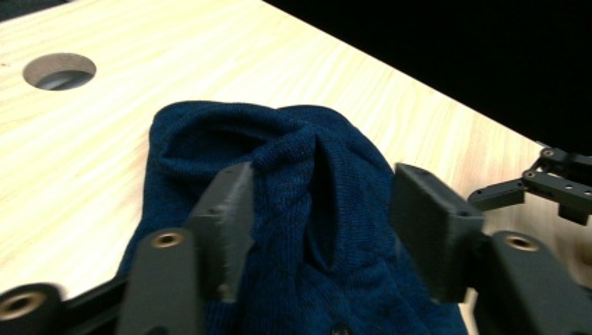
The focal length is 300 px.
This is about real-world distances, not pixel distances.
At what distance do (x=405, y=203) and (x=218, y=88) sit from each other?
8.86 inches

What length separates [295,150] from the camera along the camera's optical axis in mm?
163

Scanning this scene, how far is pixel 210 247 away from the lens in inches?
2.89

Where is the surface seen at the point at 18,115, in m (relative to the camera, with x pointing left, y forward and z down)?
(0.197, 0.213, -0.037)

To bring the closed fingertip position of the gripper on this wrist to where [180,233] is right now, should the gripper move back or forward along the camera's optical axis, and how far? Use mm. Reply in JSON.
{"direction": "back", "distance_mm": 45}

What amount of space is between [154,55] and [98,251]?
0.628ft

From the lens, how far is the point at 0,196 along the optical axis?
0.586 feet

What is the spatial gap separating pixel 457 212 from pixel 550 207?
0.942ft

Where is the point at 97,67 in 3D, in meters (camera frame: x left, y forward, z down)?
(0.171, 0.259, -0.086)

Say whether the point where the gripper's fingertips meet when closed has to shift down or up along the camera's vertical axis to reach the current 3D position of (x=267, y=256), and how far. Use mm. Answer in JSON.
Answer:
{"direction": "down", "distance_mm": 38}

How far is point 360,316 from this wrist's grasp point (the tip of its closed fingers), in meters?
0.091

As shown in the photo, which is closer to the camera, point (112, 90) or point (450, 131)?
point (112, 90)

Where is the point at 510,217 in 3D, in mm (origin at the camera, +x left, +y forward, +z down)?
(-186, 261, 43)

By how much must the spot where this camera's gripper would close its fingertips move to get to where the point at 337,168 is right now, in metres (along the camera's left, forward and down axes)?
(-0.013, 0.056, -0.007)

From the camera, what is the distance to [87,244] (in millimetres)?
173

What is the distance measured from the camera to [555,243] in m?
0.253

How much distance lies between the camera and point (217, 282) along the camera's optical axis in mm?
75

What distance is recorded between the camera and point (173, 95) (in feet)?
0.848

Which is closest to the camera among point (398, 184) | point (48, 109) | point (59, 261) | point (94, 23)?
point (398, 184)

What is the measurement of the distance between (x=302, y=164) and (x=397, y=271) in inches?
3.55

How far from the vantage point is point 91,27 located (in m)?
0.288

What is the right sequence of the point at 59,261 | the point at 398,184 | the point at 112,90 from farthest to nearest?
the point at 112,90, the point at 59,261, the point at 398,184

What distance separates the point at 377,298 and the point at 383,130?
16.9 centimetres

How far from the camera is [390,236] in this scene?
0.192m

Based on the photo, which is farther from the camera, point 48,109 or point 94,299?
point 48,109

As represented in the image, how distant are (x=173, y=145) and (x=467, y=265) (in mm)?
153

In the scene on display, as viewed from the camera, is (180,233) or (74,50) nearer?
(180,233)
